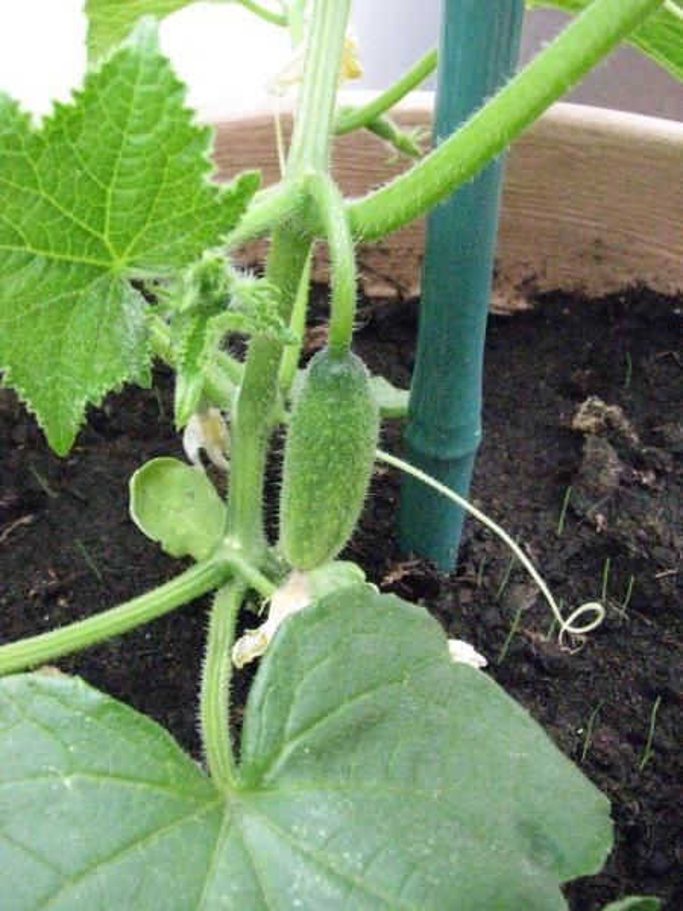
<question>How long do you think the wilted flower at (276, 615) is (centimetres)? Answer in JSON.</question>
<answer>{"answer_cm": 2.6}</answer>
<question>Measure the width of the green leaf at (176, 507) from the image. (in centimetres) Answer in JSON.</question>
<answer>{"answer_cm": 2.2}</answer>
<question>What does the young cucumber at (327, 459) measure across (centimetres)? Answer in JSON.</question>
<answer>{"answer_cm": 1.9}</answer>
<question>how long the curled tendril at (518, 553) is (centimetres)? Answer in JSON.</question>
<answer>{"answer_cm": 7.6}</answer>
<question>The green stem at (260, 401) — how wide is it in reality (centimetres)? Answer in JSON.</question>
<answer>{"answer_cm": 0.8}</answer>
<question>nearer the camera? the green leaf at (176, 507) or the young cucumber at (327, 459)
Answer in JSON.</question>
<answer>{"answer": "young cucumber"}</answer>
